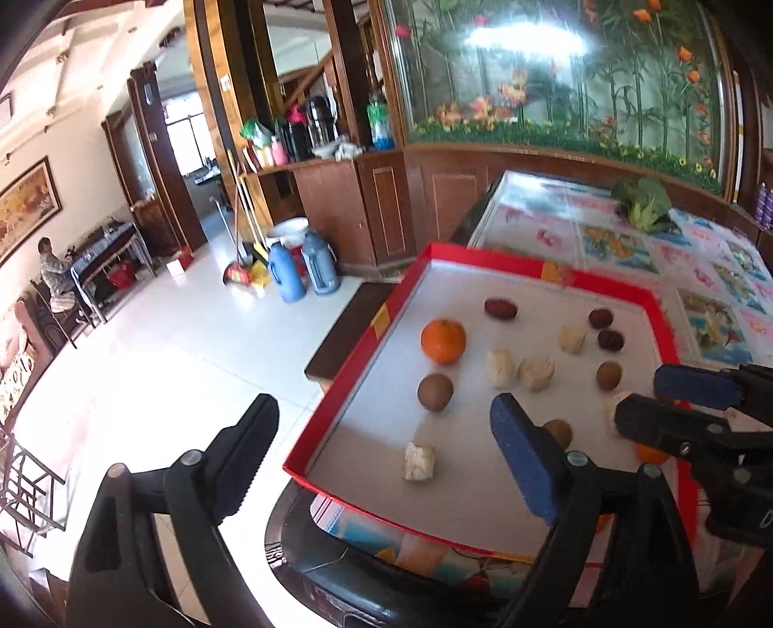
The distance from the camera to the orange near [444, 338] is 20.6cm.
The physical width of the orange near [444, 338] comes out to 3.3cm.
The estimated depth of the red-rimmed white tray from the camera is 17.5cm.
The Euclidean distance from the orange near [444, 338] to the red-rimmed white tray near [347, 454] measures 10.3cm.
